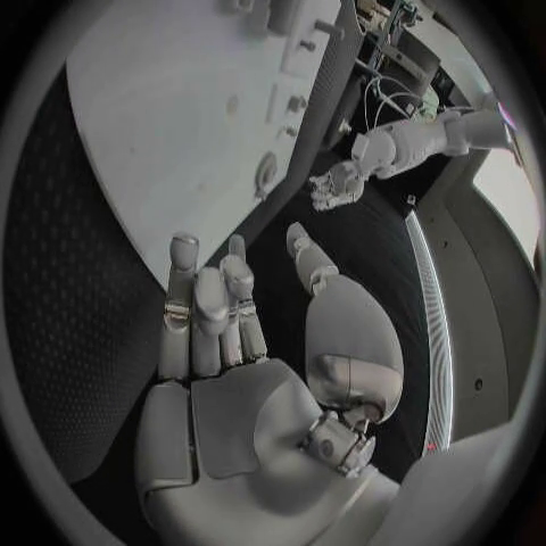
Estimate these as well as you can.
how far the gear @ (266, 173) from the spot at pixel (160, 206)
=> Best guess: 7.8 inches.
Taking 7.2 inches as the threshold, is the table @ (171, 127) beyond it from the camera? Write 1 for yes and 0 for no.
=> 0
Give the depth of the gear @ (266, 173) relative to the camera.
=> I'd estimate 10.3 inches.
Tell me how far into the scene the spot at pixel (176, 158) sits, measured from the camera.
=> Roughly 4.2 inches.
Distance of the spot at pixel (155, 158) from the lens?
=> Around 3.4 inches.
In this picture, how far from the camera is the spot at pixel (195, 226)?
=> It's about 7.3 inches away.
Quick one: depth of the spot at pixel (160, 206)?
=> The camera is 4.7 inches from the spot at pixel (160, 206).
